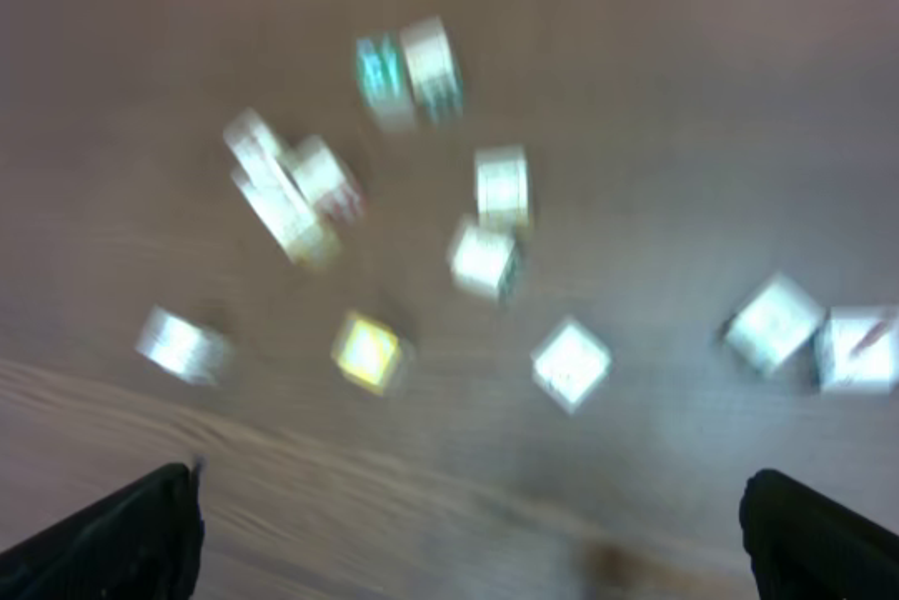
### How should I move, left or right, to get my gripper in line with the bird cube near (861,342)?
right

### Report the distance the bird cube near (861,342) lies ahead of the fingertips along the gripper's heading. Measure in centimeters. Digits only.
14.9

